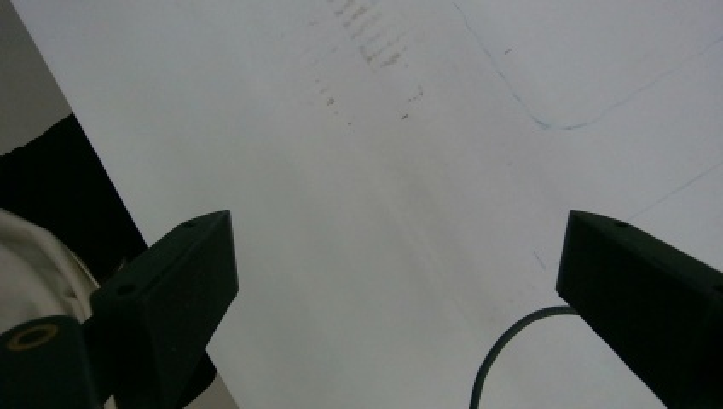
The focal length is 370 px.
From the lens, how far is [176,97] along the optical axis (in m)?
0.31

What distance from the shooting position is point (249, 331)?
293 mm

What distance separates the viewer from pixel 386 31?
0.29 meters

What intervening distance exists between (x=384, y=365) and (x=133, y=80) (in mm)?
312

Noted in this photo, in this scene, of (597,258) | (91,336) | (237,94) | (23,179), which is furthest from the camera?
(23,179)

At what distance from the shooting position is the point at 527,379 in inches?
10.73

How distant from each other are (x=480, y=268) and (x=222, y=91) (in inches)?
9.84

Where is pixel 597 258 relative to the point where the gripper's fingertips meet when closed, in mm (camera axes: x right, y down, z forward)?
(45, 6, -29)

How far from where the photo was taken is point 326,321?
0.945ft

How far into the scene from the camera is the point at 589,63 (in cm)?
28.0

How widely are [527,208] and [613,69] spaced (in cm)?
12.4

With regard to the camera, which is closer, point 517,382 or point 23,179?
point 517,382

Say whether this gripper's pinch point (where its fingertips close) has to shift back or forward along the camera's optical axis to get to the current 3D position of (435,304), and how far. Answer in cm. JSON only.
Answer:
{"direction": "forward", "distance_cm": 16.9}

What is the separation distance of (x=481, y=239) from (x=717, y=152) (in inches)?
7.11

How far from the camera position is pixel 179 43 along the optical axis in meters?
0.31

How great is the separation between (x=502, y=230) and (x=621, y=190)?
93 millimetres

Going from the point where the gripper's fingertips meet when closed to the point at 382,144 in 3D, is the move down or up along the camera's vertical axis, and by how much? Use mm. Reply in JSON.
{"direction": "up", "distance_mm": 54}

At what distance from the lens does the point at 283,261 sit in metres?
0.29

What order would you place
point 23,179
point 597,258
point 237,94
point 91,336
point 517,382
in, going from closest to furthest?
1. point 91,336
2. point 597,258
3. point 517,382
4. point 237,94
5. point 23,179

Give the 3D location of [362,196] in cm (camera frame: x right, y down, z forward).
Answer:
(0.1, -0.6, 29.0)

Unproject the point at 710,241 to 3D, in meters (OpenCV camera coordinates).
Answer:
(0.253, 0.027, 0.266)

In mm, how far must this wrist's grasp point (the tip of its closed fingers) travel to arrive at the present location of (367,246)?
178

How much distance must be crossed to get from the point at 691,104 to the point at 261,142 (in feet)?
1.07

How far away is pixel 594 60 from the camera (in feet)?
0.92

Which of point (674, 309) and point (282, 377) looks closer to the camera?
point (674, 309)

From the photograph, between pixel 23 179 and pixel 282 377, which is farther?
pixel 23 179

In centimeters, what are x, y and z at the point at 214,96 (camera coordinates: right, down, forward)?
(-12.1, -8.9, 30.6)
